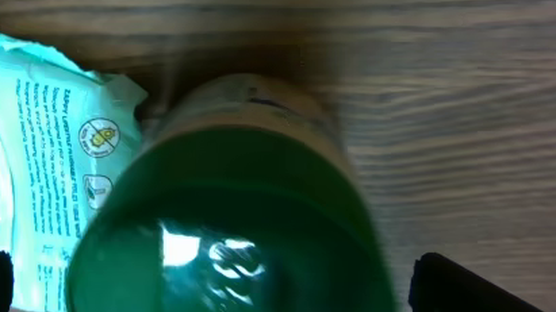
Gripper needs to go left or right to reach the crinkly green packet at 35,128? Left.
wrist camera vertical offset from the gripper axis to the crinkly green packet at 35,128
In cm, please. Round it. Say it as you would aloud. One centimetre up.
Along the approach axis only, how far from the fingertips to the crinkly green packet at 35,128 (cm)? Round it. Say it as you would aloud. Five centimetres.
